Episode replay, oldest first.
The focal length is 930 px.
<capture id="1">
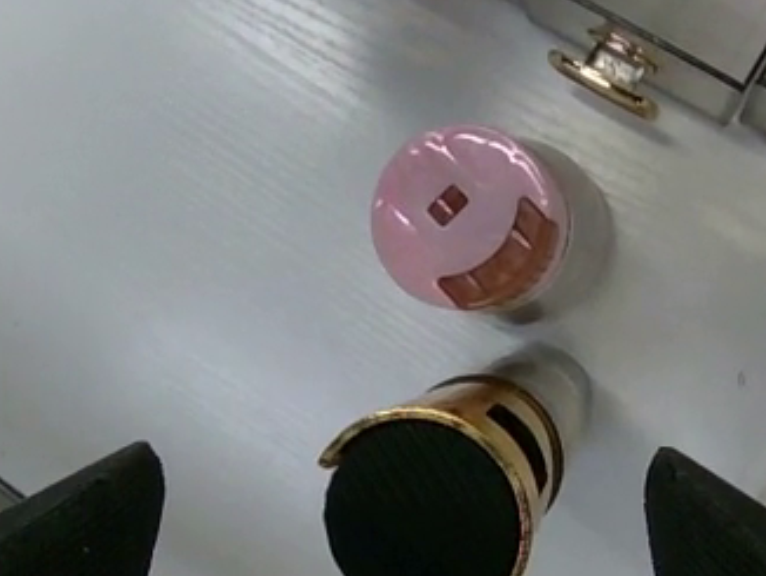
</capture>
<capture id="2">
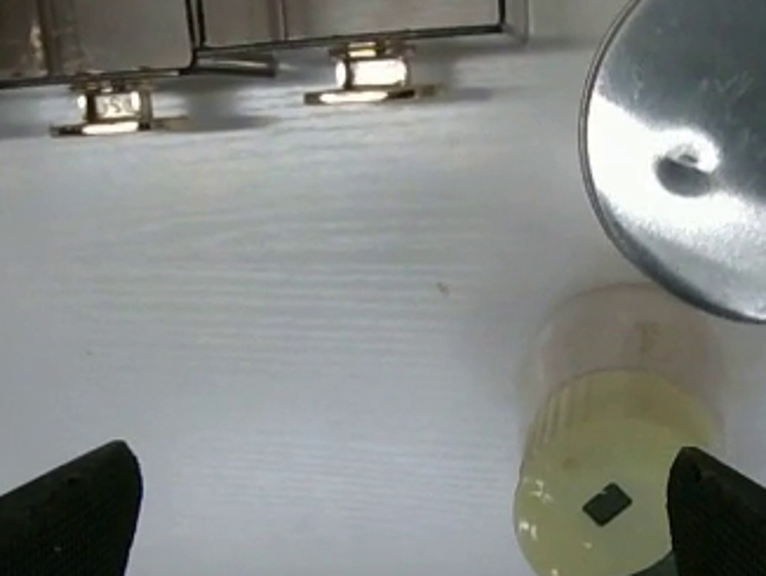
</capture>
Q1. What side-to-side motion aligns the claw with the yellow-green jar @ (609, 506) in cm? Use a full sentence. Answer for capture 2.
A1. The left-right offset of the yellow-green jar @ (609, 506) with respect to the end effector is 4.2 cm to the right.

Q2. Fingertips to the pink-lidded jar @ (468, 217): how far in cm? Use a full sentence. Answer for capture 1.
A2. Distance from the claw tips to the pink-lidded jar @ (468, 217) is estimated at 9.4 cm.

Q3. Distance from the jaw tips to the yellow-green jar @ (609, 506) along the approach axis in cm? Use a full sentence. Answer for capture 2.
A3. Along where the gripper points, the separation between its tips and the yellow-green jar @ (609, 506) is 1.9 cm.

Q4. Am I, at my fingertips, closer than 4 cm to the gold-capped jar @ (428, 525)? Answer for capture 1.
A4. yes

